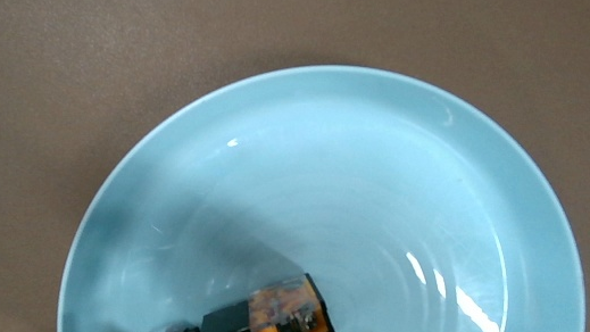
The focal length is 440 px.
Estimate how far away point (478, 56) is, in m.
0.167
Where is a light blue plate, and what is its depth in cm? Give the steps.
Pixel: (362, 177)
Edges: (59, 310), (568, 223)
Size in the image = sqrt((568 - 59)**2 + (310 - 223)**2) = 516 px
Actual size ~ 17.8 cm
Depth = focal length * actual size / size in the image = 440 * 17.8 / 516 = 15.2 cm
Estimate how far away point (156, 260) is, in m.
0.166
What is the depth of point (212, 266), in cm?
16.8
